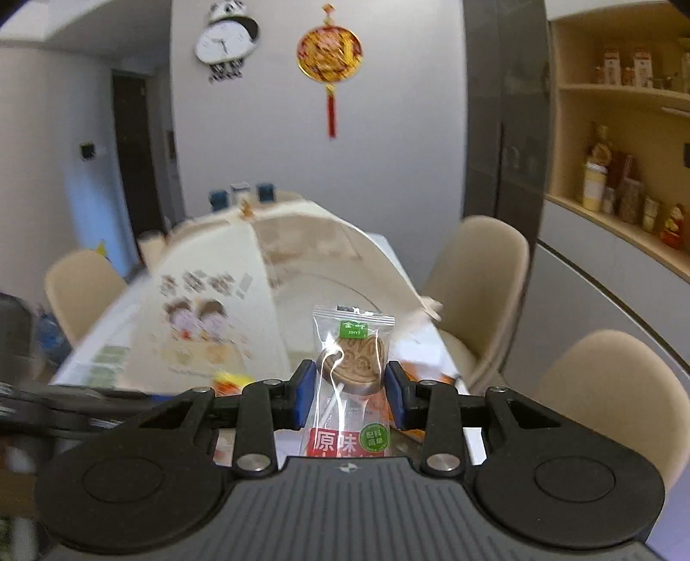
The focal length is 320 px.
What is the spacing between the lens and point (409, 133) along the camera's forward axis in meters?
1.756

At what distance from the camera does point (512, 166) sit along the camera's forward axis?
134.9cm

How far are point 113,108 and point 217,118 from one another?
1.894 meters

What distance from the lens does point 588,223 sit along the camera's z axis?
888 millimetres

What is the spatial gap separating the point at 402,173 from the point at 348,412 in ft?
6.384

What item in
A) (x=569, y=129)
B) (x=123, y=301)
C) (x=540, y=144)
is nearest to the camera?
(x=123, y=301)

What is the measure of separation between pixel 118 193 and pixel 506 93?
11.020 ft

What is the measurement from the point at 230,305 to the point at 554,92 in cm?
134.3

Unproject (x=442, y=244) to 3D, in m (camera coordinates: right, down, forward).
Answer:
(0.645, -0.323, 2.119)

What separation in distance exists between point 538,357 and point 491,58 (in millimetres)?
1552

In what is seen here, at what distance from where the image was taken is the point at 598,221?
83.4cm

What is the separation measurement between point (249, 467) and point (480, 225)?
1.108 meters

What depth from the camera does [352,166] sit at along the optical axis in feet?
6.042

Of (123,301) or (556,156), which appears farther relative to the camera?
(556,156)

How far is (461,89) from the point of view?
161.3cm

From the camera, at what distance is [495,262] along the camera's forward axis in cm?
95.4

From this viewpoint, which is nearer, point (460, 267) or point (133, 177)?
point (460, 267)

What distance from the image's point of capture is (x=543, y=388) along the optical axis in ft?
1.877

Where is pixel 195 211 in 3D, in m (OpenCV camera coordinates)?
(-0.990, -0.519, 1.874)

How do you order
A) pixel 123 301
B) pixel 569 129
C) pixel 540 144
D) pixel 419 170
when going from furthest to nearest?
pixel 419 170, pixel 540 144, pixel 569 129, pixel 123 301

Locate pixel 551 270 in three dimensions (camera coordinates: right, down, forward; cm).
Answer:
(83.7, -8.6, 112.8)

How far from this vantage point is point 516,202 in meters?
1.362

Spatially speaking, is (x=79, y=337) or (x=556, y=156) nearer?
(x=79, y=337)
